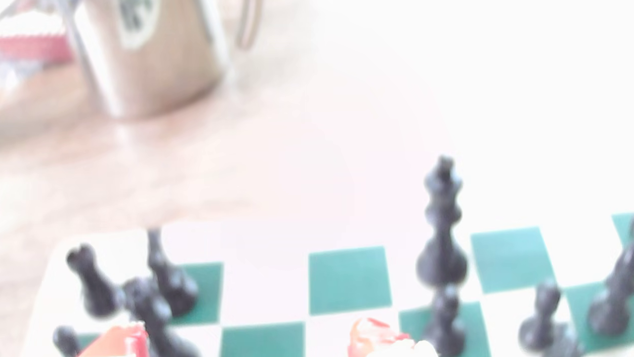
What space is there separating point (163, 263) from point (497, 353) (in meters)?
0.143

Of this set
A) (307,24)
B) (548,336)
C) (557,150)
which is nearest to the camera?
(548,336)

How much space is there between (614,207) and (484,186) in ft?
0.233

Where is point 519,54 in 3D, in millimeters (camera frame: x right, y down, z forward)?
(138, -86, 399)

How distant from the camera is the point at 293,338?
0.832 feet

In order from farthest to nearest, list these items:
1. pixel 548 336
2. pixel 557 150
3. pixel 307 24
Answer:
pixel 307 24, pixel 557 150, pixel 548 336

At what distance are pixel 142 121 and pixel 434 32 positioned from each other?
0.210 metres

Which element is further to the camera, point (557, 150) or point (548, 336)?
point (557, 150)

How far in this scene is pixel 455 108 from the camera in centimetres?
35.9

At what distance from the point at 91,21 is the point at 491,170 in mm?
244

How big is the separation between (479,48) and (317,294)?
22.7 cm

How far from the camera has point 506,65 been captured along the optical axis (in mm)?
390

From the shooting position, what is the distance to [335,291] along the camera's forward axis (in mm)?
269

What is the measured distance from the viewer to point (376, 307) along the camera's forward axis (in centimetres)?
26.0

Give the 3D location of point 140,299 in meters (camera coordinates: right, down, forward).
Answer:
(-0.062, 0.042, 0.212)

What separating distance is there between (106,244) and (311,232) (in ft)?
0.350

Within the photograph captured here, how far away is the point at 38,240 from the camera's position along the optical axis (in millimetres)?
317

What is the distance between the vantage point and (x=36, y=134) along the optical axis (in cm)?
40.0

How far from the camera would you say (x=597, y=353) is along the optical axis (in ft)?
0.738

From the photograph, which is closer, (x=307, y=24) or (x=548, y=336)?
(x=548, y=336)

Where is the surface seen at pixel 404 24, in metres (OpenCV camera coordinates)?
(0.064, -0.114, 0.443)

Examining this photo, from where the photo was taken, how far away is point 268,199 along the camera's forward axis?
319mm
